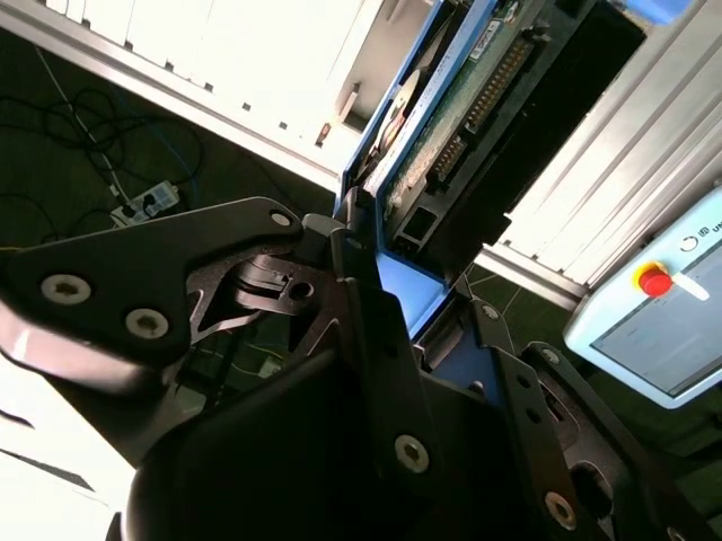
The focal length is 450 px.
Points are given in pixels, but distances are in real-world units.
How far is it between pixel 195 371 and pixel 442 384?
1.787 meters

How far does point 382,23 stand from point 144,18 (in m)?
0.218

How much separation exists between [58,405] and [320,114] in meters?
0.418

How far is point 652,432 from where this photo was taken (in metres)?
1.893

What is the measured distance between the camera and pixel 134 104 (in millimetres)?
1251

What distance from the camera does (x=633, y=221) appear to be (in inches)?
19.45

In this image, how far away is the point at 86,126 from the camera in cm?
128.2

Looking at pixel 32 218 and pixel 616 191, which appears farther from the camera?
pixel 32 218

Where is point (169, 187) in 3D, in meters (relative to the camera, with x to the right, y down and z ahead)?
(-0.583, -0.248, 1.364)

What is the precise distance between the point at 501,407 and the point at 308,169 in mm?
415

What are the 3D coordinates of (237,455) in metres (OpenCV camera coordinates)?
(-0.017, 0.026, 0.061)

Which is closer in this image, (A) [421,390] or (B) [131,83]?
(A) [421,390]

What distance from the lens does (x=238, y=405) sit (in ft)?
0.223

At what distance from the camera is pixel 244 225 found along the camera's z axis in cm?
10.0

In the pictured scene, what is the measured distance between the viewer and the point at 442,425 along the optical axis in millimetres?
83

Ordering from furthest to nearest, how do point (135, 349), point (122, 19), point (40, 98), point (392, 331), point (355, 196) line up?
point (40, 98) → point (122, 19) → point (355, 196) → point (392, 331) → point (135, 349)

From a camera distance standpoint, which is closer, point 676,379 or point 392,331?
point 392,331

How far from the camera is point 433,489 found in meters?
0.064

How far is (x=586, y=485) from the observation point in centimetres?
10.1

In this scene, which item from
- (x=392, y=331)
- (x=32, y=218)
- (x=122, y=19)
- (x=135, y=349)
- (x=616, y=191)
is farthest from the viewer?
(x=32, y=218)

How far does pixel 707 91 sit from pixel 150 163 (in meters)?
1.334

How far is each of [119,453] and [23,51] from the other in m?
1.547

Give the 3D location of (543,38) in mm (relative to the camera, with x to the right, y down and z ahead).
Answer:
(44, -55, 106)
